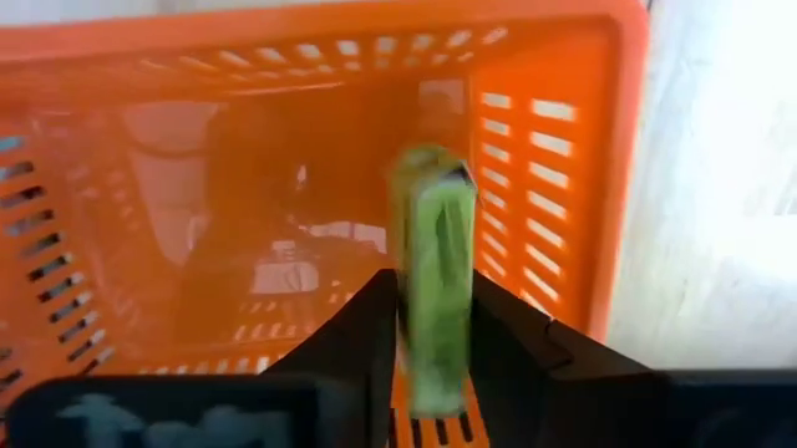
**Teleop question: on the wrist feed, do I drive up or down to aim at the green stapler seen at (x=433, y=269)?**
Up

**What's the lateral misalignment of the green stapler seen at (x=433, y=269) relative to the jaws in millimetres?**
Left by 3mm

